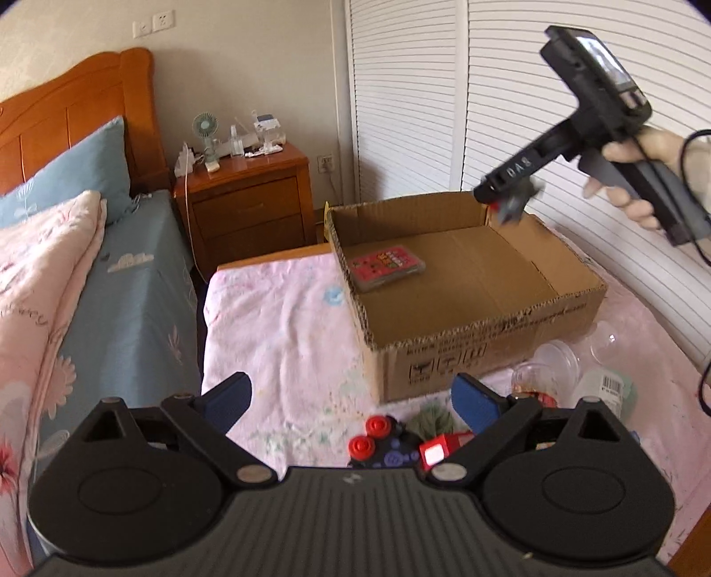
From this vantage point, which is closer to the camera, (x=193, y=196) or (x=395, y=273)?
(x=395, y=273)

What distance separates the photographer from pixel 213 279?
437mm

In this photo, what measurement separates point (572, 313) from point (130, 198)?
1.305 meters

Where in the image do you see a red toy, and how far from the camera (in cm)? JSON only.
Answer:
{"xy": [440, 448], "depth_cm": 19.8}

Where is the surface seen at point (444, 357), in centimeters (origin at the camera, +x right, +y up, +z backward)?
(7.2, -4.6, -24.8)

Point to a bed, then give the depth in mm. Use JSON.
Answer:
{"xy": [111, 288], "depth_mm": 585}

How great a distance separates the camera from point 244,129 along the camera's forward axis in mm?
1226

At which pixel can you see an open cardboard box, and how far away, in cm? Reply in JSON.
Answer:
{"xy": [489, 329], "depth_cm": 24.1}

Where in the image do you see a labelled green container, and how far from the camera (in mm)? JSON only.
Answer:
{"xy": [609, 391], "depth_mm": 190}

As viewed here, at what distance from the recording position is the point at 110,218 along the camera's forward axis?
81.9cm

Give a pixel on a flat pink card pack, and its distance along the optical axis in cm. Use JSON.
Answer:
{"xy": [386, 265], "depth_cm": 38.5}

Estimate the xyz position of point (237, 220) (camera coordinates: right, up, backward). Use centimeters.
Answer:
(-39.8, 26.9, -108.5)

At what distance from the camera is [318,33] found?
1.092m

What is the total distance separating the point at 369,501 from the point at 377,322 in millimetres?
276

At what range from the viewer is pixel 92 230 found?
0.699 meters

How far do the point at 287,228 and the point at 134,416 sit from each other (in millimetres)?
1168

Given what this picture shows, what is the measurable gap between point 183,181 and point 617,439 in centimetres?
120.9

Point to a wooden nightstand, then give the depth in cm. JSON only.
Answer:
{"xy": [249, 191], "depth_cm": 103.8}

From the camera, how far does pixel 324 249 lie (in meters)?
0.468

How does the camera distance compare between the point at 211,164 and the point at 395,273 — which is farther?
the point at 211,164

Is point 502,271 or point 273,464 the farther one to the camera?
point 502,271

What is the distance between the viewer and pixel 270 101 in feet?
3.965

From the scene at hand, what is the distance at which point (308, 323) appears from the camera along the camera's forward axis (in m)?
0.358
